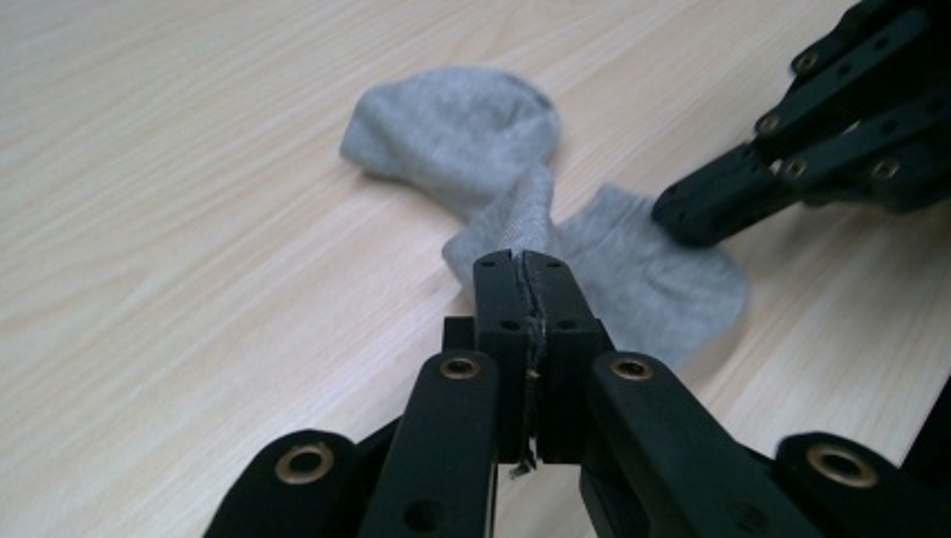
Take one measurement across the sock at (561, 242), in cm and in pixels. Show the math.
Actual size ≈ 16.3 cm
Edge pixels: (383, 86), (690, 355)
Size in pixels = √((690 − 383)² + (355 − 86)²) = 408 px
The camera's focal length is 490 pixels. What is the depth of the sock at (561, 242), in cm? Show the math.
Depth = focal length × actual size / size in pixels = 490 × 16.3 / 408 = 19.6 cm
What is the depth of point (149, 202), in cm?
22.4
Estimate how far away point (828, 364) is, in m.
0.165
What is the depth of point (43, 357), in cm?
18.0
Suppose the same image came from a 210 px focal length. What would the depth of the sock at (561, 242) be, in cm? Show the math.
Depth = focal length × actual size / size in pixels = 210 × 16.3 / 408 = 8.4 cm
